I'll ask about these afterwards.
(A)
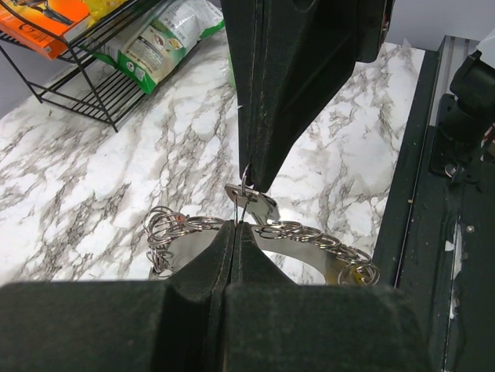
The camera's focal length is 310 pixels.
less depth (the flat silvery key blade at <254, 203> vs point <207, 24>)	flat silvery key blade at <254, 203>
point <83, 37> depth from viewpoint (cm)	45
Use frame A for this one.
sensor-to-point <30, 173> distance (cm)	51
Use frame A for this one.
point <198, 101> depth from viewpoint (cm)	59
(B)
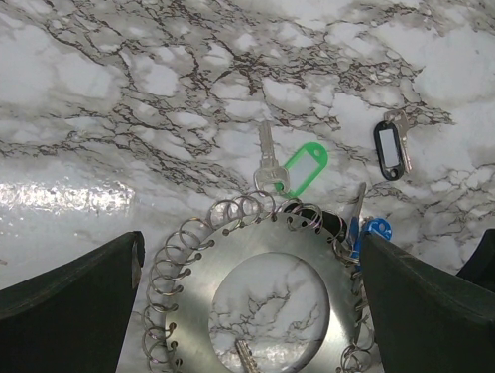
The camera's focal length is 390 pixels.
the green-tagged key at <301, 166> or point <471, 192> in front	green-tagged key at <301, 166>
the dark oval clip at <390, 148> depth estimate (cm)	31
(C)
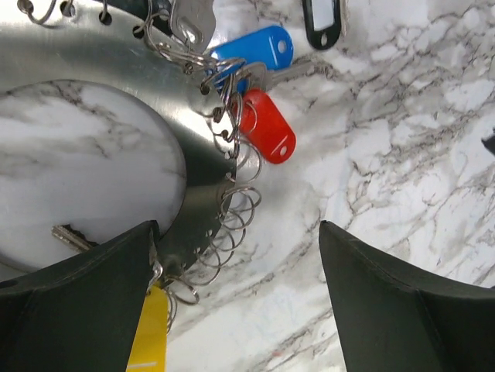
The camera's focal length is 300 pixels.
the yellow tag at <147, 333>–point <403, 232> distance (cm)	24
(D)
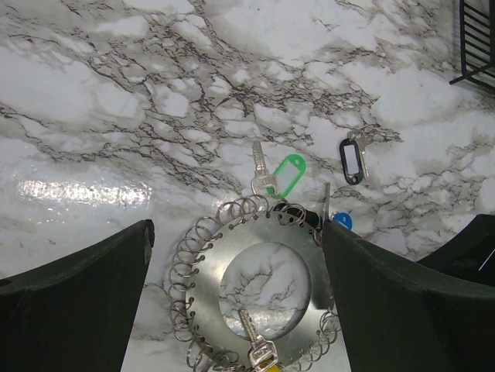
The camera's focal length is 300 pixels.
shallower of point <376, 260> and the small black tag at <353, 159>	point <376, 260>
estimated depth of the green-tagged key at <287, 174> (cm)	29
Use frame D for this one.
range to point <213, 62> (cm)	27
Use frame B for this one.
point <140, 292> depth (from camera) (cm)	24
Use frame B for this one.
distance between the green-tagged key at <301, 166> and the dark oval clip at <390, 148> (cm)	8
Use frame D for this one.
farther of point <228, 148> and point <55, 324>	point <228, 148>
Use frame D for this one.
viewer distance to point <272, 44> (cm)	30
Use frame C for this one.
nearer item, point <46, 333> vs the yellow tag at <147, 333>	point <46, 333>
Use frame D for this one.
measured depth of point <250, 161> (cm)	28
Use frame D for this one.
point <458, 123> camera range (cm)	39
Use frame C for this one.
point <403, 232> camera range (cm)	28
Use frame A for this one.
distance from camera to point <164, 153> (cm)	52
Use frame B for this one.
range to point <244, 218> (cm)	27
